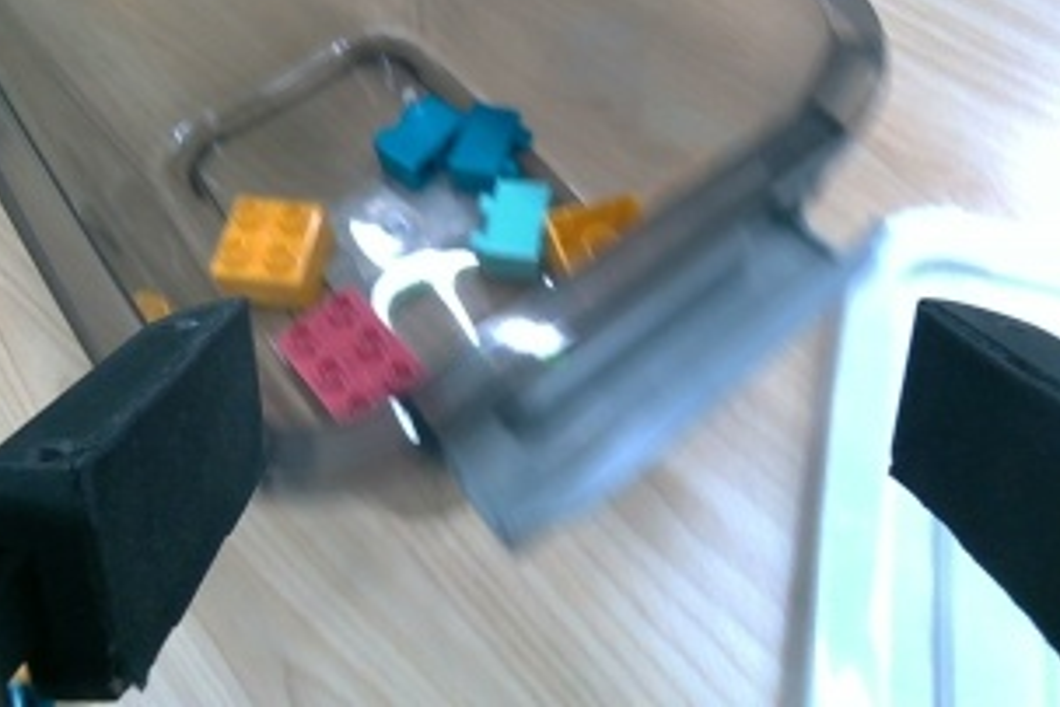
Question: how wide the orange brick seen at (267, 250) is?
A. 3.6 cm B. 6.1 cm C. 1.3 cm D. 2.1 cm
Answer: A

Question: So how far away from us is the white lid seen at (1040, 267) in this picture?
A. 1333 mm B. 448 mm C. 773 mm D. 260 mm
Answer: D

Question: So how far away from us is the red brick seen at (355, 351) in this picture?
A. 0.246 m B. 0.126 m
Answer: A

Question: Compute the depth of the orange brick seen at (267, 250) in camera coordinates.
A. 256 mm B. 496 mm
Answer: A

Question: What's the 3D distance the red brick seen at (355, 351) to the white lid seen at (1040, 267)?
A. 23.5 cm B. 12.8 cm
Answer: A

